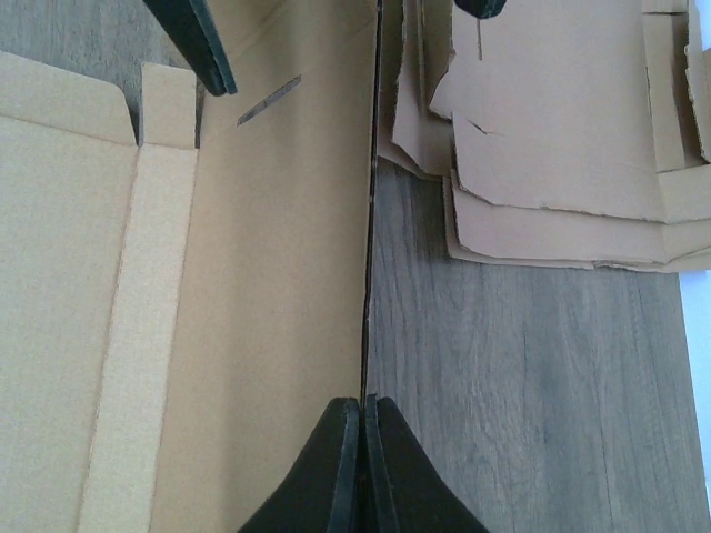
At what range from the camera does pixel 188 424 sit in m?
0.186

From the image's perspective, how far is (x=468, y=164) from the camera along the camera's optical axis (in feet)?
1.001

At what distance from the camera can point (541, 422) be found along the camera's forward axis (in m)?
0.348

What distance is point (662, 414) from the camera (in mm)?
434

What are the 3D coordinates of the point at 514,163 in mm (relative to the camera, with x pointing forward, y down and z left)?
(351, -84, -131)

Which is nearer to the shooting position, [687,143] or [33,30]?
[33,30]

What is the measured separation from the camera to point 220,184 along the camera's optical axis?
0.205 metres

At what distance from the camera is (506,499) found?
0.322 metres

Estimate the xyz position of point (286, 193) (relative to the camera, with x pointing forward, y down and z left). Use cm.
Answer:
(15.5, -2.6, 2.4)

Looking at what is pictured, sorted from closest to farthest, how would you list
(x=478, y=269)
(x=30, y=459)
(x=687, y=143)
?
1. (x=30, y=459)
2. (x=478, y=269)
3. (x=687, y=143)

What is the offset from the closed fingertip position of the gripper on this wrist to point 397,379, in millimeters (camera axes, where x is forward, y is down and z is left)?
(191, 40, -27)

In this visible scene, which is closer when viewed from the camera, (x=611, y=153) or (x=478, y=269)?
(x=478, y=269)

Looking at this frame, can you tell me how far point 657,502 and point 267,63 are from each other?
20.02 inches

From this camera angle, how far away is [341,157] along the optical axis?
13.2cm

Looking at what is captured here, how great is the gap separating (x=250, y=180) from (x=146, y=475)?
0.152 meters

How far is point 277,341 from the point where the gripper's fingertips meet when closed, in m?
0.055

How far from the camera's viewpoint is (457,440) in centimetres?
30.5

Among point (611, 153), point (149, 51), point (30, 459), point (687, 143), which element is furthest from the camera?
point (687, 143)

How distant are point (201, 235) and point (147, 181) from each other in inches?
1.82

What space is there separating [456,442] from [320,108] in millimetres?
252

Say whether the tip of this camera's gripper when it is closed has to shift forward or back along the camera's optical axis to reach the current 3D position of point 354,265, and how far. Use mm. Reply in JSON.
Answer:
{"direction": "forward", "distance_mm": 21}

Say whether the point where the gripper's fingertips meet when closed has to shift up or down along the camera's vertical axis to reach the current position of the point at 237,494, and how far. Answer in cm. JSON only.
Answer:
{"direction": "down", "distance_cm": 4.3}

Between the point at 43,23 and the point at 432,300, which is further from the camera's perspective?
the point at 432,300

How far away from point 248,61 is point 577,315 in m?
0.339

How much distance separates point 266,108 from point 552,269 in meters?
0.294

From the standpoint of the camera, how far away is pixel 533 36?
0.381m

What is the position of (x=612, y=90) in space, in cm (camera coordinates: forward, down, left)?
(43.5, -17.8, -26.3)
